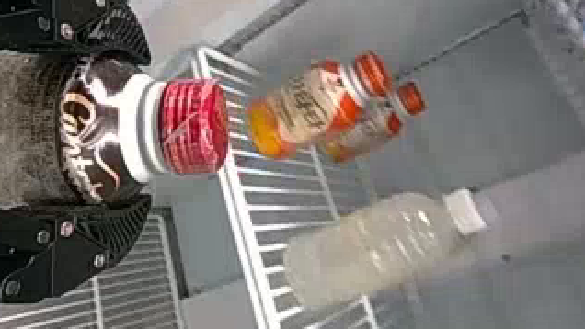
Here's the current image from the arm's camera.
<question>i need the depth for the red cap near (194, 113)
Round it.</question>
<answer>16 cm</answer>
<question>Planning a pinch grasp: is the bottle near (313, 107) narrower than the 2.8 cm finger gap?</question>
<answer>no</answer>
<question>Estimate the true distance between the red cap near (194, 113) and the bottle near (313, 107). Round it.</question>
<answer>19 cm</answer>
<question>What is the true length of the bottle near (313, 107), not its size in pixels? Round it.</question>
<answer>13 cm</answer>
